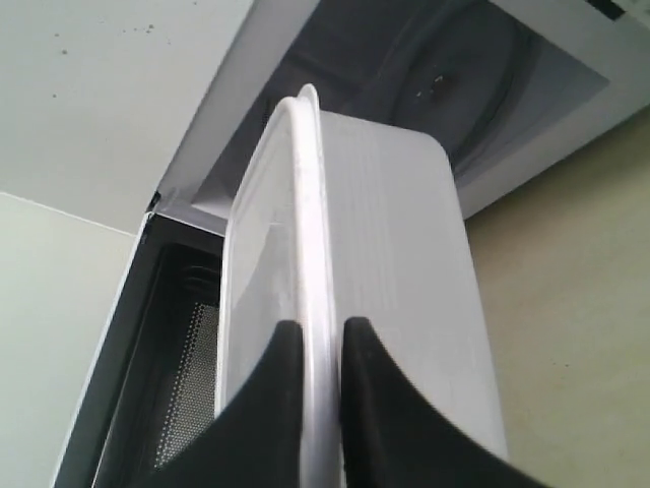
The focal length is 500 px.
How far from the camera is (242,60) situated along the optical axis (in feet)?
1.00

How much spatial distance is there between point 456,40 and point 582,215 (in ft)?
0.76

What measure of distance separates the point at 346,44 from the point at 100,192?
0.58 meters

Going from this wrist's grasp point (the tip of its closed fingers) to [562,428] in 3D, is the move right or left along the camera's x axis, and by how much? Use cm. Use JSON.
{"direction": "right", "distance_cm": 14.5}

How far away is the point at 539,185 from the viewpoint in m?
0.40

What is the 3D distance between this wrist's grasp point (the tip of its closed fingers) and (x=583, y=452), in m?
0.25

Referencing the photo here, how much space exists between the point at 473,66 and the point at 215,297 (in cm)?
30.9

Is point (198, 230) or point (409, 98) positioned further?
point (409, 98)

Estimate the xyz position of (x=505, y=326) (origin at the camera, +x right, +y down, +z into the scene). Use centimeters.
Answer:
(13.8, 7.9, 38.1)

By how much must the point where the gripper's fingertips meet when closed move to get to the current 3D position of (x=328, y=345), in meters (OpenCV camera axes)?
(0.000, -0.009, -0.018)

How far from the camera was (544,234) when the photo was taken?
37.8 cm

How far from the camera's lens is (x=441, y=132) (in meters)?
0.46

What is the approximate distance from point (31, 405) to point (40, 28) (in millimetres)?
606

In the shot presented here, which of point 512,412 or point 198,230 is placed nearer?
point 512,412

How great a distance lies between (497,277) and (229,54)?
266 millimetres

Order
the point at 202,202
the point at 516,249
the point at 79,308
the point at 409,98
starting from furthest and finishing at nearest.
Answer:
the point at 79,308
the point at 409,98
the point at 202,202
the point at 516,249

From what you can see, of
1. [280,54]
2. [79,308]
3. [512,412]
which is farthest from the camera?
[79,308]

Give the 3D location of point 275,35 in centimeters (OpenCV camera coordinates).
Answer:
(-2.7, -10.7, 28.8)

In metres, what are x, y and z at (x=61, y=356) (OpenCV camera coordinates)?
(-0.471, 0.240, 0.910)

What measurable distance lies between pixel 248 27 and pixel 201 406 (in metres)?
0.29

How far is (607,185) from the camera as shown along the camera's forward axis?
0.34 meters

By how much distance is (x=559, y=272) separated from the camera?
0.35 meters

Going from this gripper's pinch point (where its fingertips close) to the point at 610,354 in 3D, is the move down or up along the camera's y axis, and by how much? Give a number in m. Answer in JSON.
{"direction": "down", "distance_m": 0.044}

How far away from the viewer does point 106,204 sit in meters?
0.99

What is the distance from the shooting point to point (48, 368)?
2.920 ft

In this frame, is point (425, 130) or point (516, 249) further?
point (425, 130)

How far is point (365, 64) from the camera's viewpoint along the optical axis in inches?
25.68
